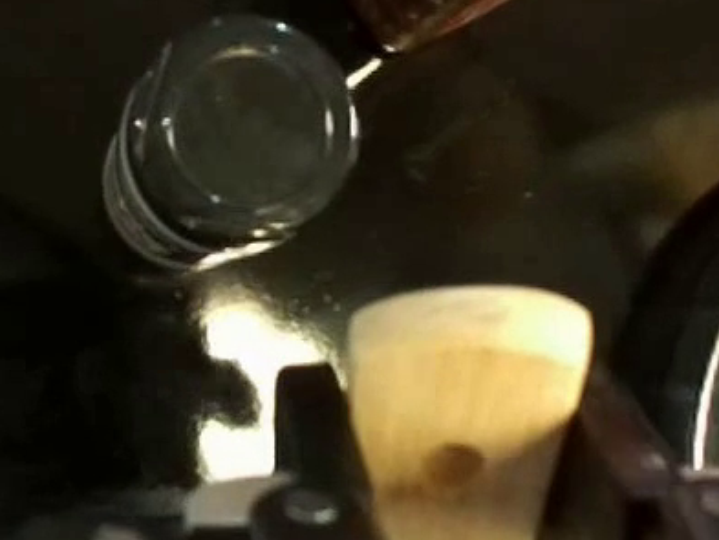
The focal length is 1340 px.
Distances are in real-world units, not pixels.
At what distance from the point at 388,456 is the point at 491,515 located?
0.049 ft

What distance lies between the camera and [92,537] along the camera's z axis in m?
0.117

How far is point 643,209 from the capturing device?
0.393 m

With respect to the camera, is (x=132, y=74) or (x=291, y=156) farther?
(x=132, y=74)

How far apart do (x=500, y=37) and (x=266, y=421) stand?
0.125m

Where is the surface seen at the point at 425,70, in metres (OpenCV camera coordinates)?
(0.017, -0.055, 0.378)

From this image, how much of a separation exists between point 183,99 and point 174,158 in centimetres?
1.1

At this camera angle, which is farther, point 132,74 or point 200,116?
point 132,74

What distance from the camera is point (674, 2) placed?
397mm

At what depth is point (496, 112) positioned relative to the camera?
383 mm

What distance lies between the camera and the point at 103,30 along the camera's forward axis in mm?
358

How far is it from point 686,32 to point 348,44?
0.099 metres

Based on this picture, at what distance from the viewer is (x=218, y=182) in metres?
0.251

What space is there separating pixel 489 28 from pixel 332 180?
140mm

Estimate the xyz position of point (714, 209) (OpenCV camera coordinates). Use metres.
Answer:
(0.100, -0.017, 0.398)

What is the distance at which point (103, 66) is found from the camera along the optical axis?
1.174 feet

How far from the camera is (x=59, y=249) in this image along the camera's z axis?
1.158ft

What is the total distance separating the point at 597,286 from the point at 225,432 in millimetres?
114

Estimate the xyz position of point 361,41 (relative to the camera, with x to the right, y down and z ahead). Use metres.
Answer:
(0.000, -0.063, 0.373)

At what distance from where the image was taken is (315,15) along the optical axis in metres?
0.372
